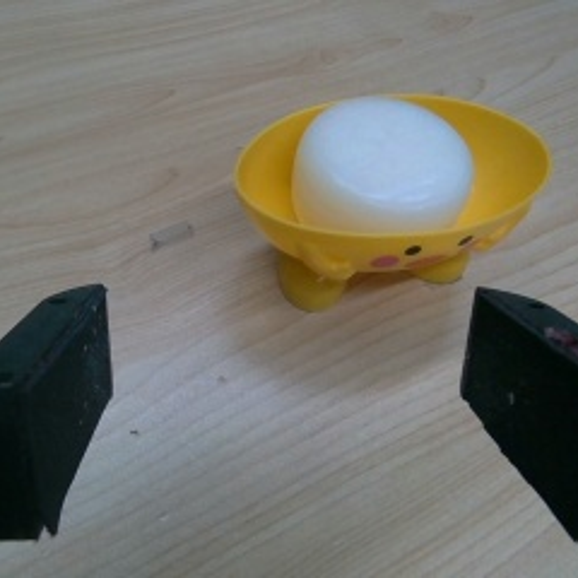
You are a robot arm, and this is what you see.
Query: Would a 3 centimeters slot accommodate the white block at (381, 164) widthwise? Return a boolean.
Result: False
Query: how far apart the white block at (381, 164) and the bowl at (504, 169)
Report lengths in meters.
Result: 0.067 meters.
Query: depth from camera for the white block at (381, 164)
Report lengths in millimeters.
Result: 184 millimeters.
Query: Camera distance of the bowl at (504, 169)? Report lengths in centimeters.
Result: 21.4 centimeters.
